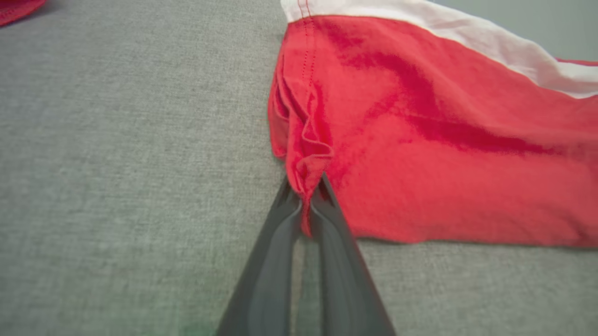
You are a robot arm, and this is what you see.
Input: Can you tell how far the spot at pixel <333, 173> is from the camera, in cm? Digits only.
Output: 10.5
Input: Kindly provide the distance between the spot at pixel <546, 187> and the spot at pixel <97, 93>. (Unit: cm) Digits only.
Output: 24.0
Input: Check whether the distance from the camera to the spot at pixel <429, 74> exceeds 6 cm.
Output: yep
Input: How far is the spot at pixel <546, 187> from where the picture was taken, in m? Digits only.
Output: 0.116
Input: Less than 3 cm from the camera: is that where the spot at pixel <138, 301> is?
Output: nope
